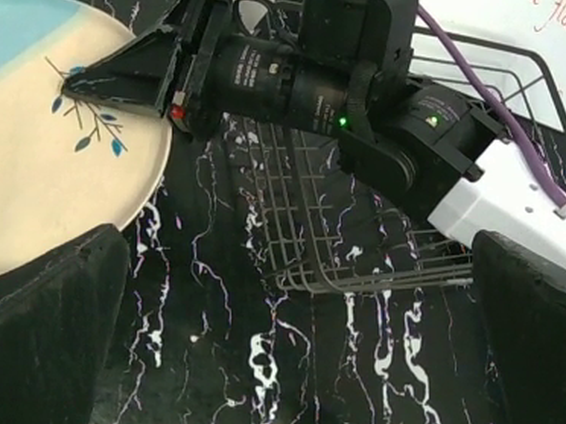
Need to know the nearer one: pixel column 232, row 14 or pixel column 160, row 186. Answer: pixel column 232, row 14
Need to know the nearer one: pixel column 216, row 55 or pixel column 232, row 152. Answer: pixel column 216, row 55
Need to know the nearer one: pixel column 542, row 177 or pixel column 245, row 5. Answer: pixel column 542, row 177
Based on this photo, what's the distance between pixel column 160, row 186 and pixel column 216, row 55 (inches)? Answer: 6.0 inches
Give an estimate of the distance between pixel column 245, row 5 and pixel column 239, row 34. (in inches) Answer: 1.1 inches
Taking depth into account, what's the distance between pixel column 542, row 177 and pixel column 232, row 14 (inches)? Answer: 9.1 inches
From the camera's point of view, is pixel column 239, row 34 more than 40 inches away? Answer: nope
